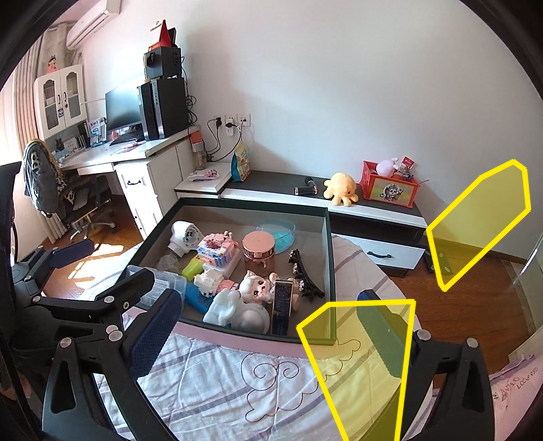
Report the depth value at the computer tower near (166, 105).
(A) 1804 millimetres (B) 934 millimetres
B

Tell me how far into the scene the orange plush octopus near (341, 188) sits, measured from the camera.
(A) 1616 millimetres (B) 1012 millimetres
B

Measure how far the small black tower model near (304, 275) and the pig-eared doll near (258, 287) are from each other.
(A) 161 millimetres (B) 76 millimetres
B

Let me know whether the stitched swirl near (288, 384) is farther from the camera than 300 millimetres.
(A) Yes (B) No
B

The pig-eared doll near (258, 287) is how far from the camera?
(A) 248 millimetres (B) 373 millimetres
A

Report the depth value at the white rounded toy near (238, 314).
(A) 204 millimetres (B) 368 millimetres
A

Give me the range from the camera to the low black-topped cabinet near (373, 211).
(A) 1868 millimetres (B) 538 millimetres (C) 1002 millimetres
C

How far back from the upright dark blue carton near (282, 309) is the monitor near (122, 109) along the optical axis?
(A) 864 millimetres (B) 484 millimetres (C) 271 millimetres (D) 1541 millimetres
A

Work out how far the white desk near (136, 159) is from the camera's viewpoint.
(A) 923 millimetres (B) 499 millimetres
A

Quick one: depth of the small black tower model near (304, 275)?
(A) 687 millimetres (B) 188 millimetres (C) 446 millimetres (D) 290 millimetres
D

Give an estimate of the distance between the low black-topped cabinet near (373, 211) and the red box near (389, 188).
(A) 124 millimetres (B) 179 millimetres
B

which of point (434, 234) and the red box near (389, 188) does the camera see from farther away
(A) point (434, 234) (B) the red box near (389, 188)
A

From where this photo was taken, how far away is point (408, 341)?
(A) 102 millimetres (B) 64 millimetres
B

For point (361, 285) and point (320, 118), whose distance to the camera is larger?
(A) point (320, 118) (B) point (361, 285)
A

